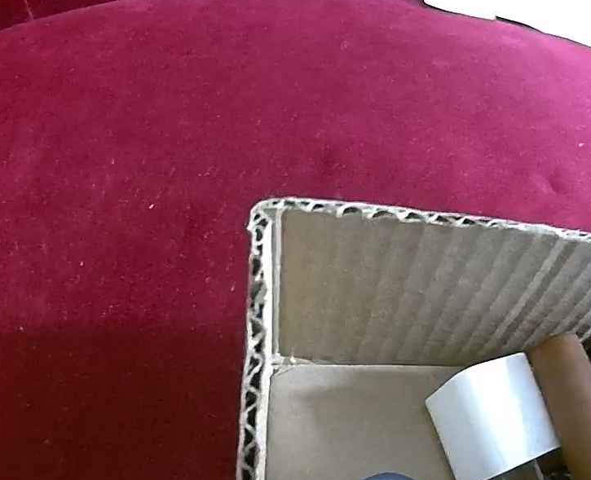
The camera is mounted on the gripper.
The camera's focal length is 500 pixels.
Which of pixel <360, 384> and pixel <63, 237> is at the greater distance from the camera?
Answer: pixel <63, 237>
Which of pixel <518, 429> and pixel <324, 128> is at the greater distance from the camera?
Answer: pixel <324, 128>
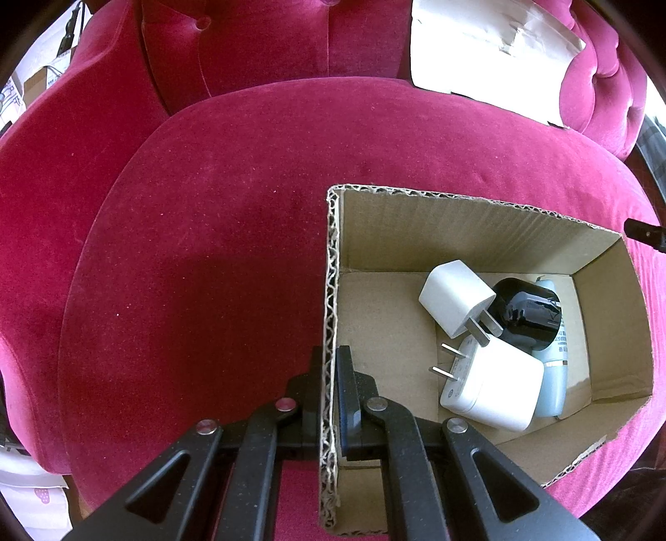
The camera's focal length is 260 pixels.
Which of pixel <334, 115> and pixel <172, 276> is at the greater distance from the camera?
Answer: pixel <334, 115>
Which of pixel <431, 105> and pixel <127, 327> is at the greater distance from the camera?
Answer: pixel <431, 105>
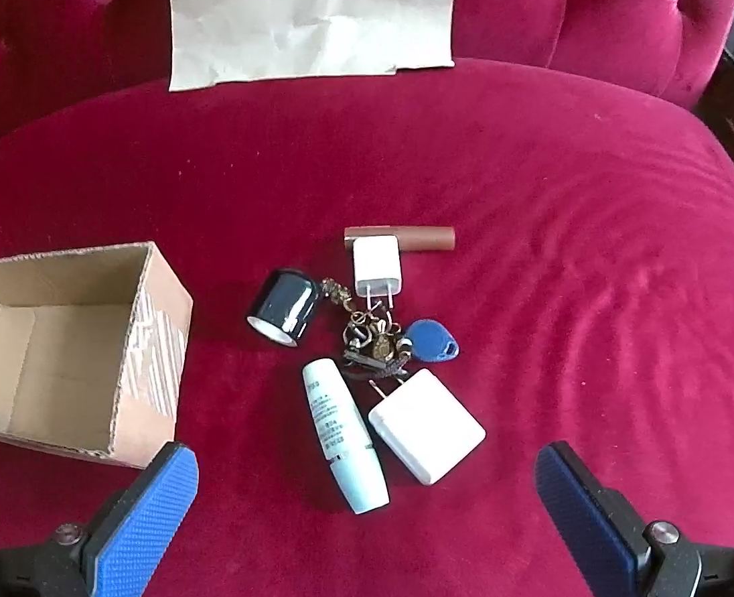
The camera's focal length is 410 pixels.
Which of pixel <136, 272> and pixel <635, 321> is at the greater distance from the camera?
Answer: pixel <635, 321>
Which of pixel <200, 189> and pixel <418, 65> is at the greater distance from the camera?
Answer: pixel <418, 65>
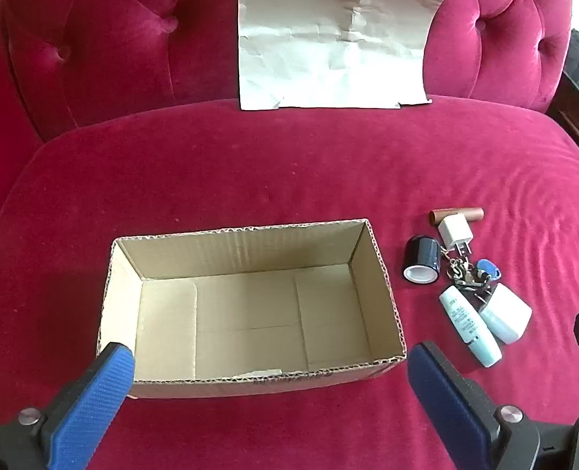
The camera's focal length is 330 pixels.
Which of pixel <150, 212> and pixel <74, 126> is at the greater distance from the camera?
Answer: pixel <74, 126>
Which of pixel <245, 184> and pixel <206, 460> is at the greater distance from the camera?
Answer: pixel <245, 184>
